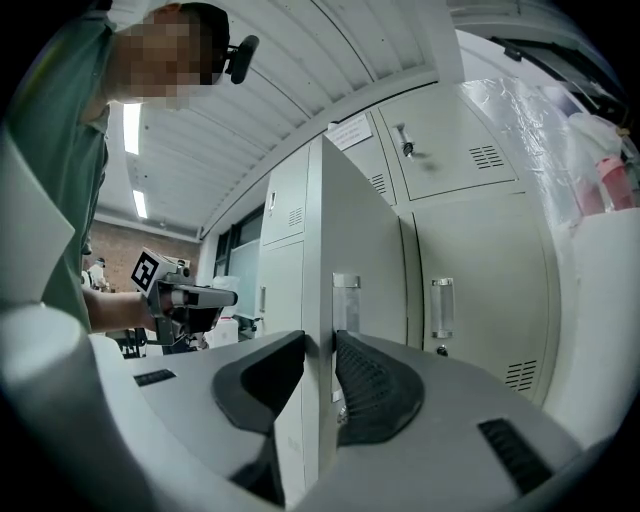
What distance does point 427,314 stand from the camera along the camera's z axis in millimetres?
241

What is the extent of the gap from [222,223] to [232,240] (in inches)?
18.84

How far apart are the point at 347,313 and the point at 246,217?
3.152 meters

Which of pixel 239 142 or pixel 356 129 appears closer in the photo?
pixel 356 129

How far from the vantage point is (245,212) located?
2600 millimetres

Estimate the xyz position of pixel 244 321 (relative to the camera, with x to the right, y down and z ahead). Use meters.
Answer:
(-1.388, 1.144, 2.468)

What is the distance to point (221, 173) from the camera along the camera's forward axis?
6.288 ft

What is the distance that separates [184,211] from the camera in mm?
2744

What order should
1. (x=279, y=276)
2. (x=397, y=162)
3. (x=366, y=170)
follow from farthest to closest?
(x=279, y=276) > (x=366, y=170) > (x=397, y=162)

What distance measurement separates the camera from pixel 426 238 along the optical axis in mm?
268

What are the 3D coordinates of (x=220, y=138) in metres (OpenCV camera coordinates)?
(-1.205, -1.437, 1.337)

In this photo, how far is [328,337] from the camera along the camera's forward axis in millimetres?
106

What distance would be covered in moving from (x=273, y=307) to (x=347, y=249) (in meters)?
0.484

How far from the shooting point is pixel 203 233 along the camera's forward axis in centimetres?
360.2

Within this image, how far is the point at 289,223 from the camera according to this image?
0.556 meters

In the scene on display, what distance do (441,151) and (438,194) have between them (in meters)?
0.124

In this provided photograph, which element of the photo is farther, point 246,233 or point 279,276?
point 246,233

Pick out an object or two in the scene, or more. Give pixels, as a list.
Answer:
- open locker door [351, 219]
